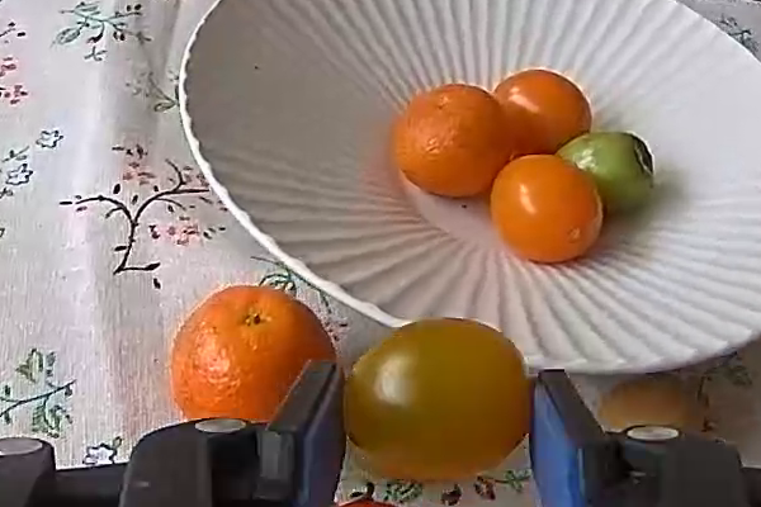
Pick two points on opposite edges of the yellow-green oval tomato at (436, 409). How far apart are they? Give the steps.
Physical size ≈ 2.8 cm
Opposite edges: (436, 320), (436, 481)
Size in the image = 481 - 320 = 161 px
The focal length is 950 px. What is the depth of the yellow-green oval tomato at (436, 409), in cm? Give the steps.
Distance from the camera = focal length * physical size / size in the image = 950 * 2.8 / 161 = 16.5 cm
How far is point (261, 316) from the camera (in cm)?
21.9
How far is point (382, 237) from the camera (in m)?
0.264
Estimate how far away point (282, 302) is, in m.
0.224
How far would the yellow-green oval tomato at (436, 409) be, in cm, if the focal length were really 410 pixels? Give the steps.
Distance from the camera = focal length * physical size / size in the image = 410 * 2.8 / 161 = 7.1 cm
